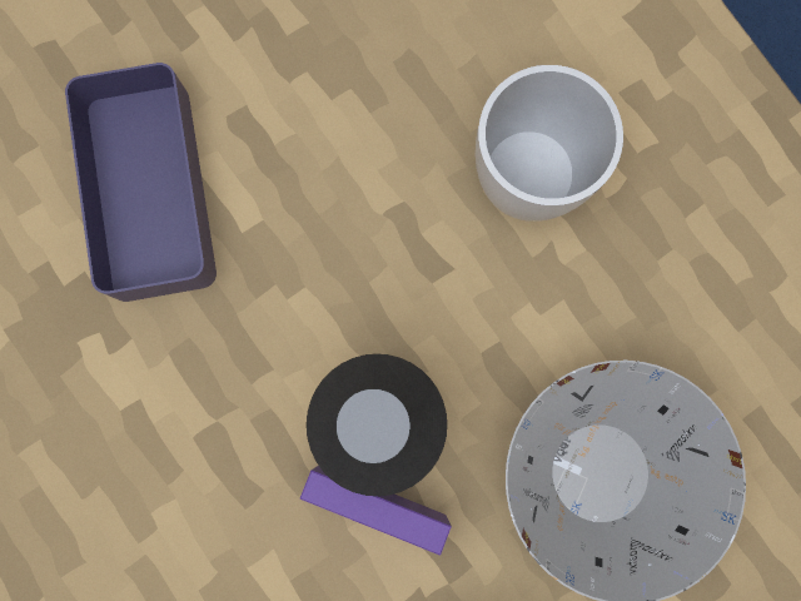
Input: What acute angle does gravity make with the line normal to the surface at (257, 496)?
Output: about 0°
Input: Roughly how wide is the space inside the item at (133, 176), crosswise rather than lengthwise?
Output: about 6.6 centimetres
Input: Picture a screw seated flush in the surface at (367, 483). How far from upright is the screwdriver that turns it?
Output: about 64°
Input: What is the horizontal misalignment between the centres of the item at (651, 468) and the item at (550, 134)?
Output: about 19.9 centimetres
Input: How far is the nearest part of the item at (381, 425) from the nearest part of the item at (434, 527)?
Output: about 0.5 centimetres
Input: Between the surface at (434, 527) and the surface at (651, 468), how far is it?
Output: about 15.4 centimetres
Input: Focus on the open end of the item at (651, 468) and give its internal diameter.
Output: about 13.4 centimetres
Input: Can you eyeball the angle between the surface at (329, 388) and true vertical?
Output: about 26°
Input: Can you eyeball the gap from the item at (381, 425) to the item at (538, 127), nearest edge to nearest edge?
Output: about 11.4 centimetres
